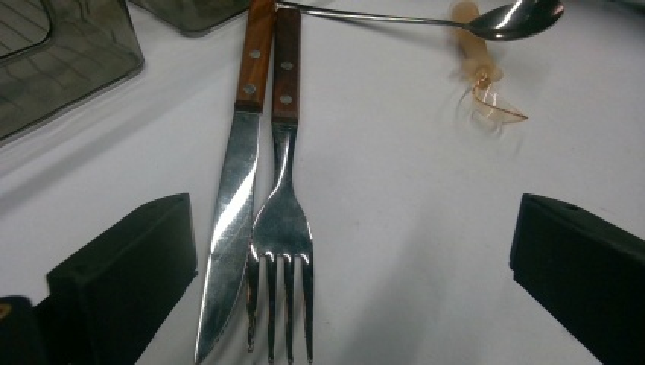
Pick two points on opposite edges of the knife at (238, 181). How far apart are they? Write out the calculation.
Physical size ≈ 1.3 cm
Opposite edges: (221, 179), (252, 184)
Size in the image = √((252 − 221)² + (184 − 179)²) = 31 px
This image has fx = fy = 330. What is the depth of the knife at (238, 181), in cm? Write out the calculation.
Distance = focal length × physical size / size in the image = 330 × 1.3 / 31 = 13.8 cm
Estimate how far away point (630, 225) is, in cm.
16.0
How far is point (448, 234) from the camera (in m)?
0.14
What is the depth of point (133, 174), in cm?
13.8
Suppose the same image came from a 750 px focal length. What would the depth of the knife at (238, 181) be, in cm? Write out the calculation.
Distance = focal length × physical size / size in the image = 750 × 1.3 / 31 = 31.5 cm
